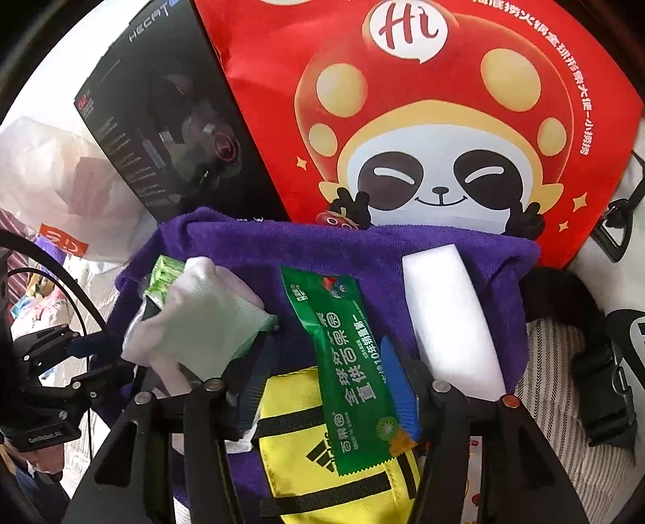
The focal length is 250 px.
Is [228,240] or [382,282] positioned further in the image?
[228,240]

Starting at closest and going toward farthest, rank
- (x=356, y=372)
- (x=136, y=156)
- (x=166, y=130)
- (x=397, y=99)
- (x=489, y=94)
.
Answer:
(x=489, y=94) < (x=397, y=99) < (x=356, y=372) < (x=166, y=130) < (x=136, y=156)

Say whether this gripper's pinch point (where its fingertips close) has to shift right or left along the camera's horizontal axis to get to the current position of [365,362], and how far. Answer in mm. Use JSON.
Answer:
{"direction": "right", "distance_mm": 19}

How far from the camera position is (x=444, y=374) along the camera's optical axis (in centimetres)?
8.7

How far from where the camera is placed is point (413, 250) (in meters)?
0.141

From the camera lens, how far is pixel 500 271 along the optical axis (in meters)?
0.122

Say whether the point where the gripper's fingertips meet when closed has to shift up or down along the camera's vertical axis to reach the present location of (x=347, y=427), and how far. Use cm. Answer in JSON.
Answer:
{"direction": "down", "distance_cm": 3.4}

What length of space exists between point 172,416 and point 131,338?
0.093 m

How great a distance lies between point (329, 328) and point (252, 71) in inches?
5.87

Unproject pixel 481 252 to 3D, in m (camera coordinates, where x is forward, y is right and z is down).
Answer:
(0.120, 0.087, -0.012)

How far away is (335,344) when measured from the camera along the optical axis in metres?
0.128

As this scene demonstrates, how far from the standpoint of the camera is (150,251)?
0.219 m

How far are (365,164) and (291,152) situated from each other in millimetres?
47

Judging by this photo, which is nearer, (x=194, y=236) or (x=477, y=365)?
(x=477, y=365)

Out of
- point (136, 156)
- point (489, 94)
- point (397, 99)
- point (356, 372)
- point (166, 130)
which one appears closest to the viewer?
point (489, 94)

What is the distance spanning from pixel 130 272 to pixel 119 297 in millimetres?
30

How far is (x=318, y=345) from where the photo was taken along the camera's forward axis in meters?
0.125

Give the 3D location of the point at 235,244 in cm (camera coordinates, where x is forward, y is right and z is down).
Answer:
(20.0, -7.9, -2.6)

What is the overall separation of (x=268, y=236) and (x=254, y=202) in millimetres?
36

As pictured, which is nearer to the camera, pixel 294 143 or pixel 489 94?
pixel 489 94

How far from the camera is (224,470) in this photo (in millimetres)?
44

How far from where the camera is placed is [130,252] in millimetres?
277

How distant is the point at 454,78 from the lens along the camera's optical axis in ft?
0.228

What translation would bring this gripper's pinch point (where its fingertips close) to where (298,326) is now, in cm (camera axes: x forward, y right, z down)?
(3.9, -2.2, 0.0)

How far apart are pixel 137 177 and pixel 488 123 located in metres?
0.308

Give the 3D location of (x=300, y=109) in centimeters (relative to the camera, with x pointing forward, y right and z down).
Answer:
(11.1, -1.4, -8.7)

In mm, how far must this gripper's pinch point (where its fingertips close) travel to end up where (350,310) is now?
27
